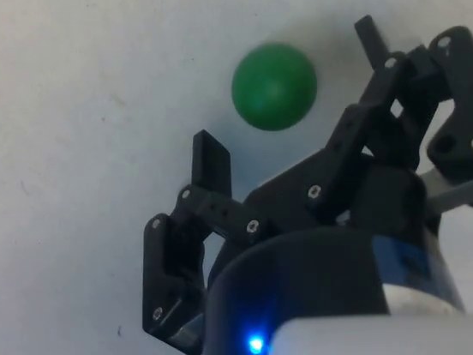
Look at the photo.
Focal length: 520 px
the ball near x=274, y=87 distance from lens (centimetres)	25.1
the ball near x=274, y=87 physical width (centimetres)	4.2
